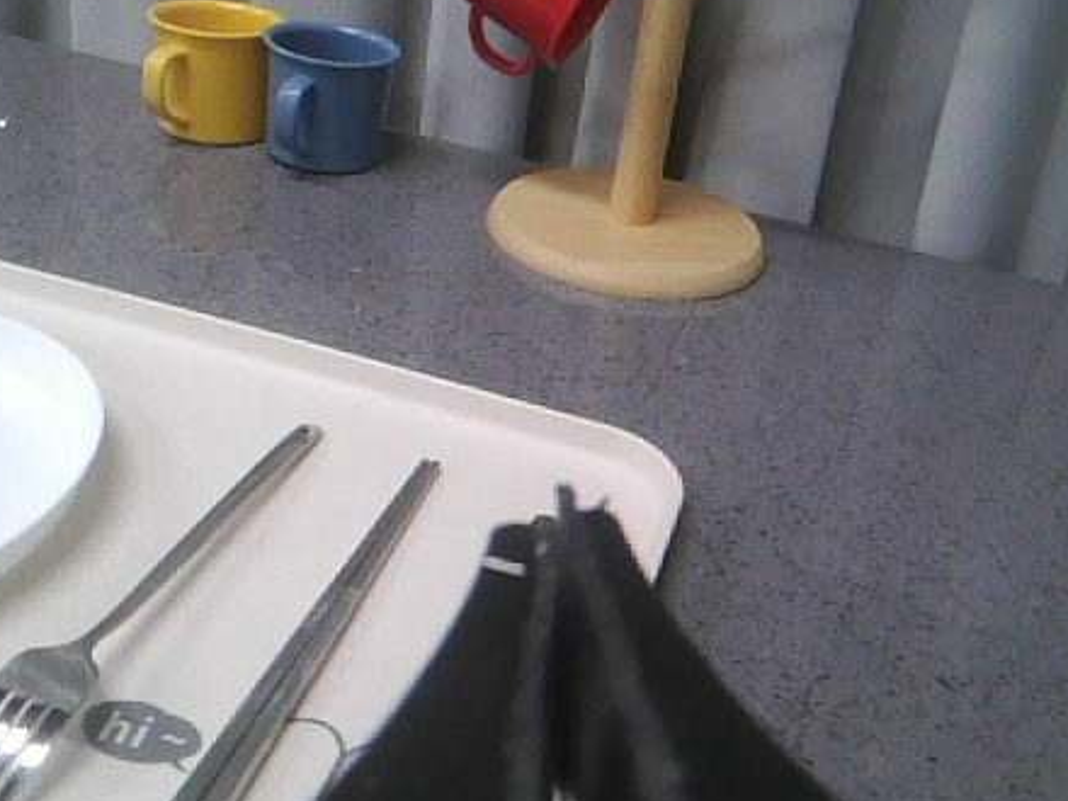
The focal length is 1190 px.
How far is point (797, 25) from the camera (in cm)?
64.6
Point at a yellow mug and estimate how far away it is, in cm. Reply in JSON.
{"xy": [202, 69], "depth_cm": 66.5}
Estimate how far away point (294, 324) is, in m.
0.506
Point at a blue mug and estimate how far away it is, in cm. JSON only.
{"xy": [333, 69], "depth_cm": 63.2}
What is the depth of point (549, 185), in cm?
65.9
